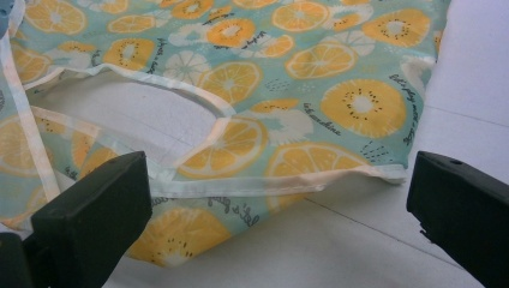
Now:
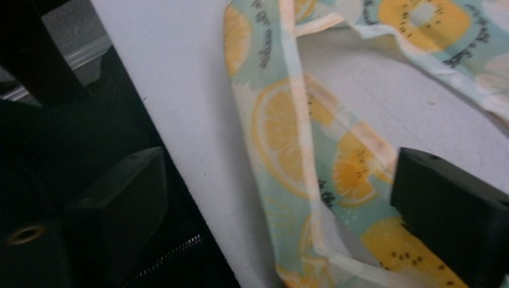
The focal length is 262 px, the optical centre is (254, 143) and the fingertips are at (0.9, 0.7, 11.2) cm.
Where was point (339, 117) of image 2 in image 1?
[66, 124]
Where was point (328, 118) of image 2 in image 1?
[61, 128]
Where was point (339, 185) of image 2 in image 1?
[77, 163]
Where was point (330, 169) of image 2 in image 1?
[70, 157]
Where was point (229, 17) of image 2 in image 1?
out of view
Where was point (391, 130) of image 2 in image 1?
[118, 121]
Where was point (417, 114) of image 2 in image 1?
[134, 106]
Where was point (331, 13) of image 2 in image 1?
[57, 68]
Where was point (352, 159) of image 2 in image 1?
[80, 144]
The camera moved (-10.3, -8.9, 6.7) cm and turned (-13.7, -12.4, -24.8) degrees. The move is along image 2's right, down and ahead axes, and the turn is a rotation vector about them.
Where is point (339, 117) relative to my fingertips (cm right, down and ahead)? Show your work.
In image 1: (66, 124)
Lens distortion: small
Corrected for the turn = (66, 124) rotated by (13.7, 12.4, 24.8) degrees = (166, 2)
Parallax in x = 166 - 339 = -173 px
Pixels from centre = 166 - 254 = -88 px
Depth = (focal length * move right - pixels from centre * move ahead) / parallax = (262 * (-10.3) - (-88) * 6.7) / (-173) = (-2698.6 - (-589.6)) / (-173) = -2109 / (-173) = 12.2 cm
Right of the camera = (x - centre x) * depth / focal length = (339 - 254) * 12.2 / 262 = 4.0 cm
Down from the camera = (y - centre y) * depth / focal length = (117 - 143) * 12.2 / 262 = -1.2 cm
From the fingertips = (right, down, depth) - fingertips = (4.0, -1.2, 12.2) - (0.9, 0.7, 11.2) = (3.1, -1.9, 1.0) cm
Between the fingers? maybe
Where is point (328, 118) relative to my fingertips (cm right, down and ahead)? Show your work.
In image 1: (61, 128)
Lens distortion: small
Corrected for the turn = (61, 128) rotated by (13.7, 12.4, 24.8) degrees = (161, 4)
Parallax in x = 161 - 328 = -167 px
Pixels from centre = 161 - 254 = -93 px
Depth = (focal length * move right - pixels from centre * move ahead) / parallax = (262 * (-10.3) - (-93) * 6.7) / (-167) = (-2698.6 - (-623.1)) / (-167) = -2075.5 / (-167) = 12.4 cm
Right of the camera = (x - centre x) * depth / focal length = (328 - 254) * 12.4 / 262 = 3.5 cm
Down from the camera = (y - centre y) * depth / focal length = (118 - 143) * 12.4 / 262 = -1.2 cm
From the fingertips = (right, down, depth) - fingertips = (3.5, -1.2, 12.4) - (0.9, 0.7, 11.2) = (2.6, -1.9, 1.2) cm
Between the fingers? no
